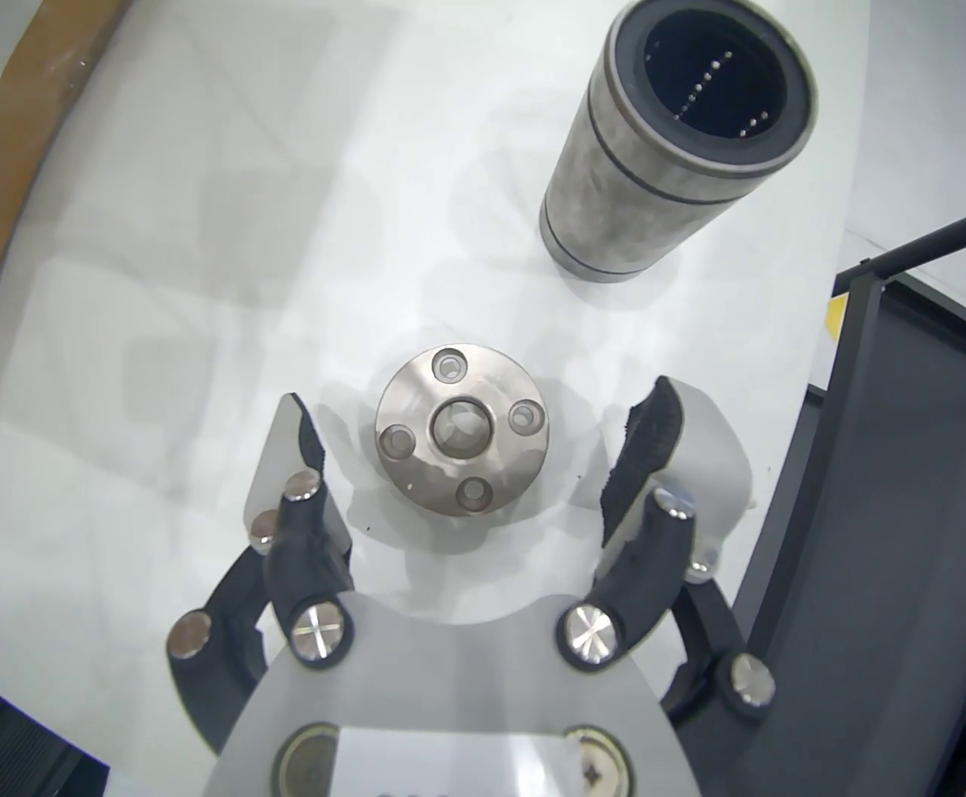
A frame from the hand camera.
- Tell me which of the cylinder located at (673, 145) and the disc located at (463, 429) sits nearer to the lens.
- The cylinder
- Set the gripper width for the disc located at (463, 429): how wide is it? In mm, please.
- 56 millimeters
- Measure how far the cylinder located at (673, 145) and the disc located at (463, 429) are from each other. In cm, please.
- 9.4 centimeters
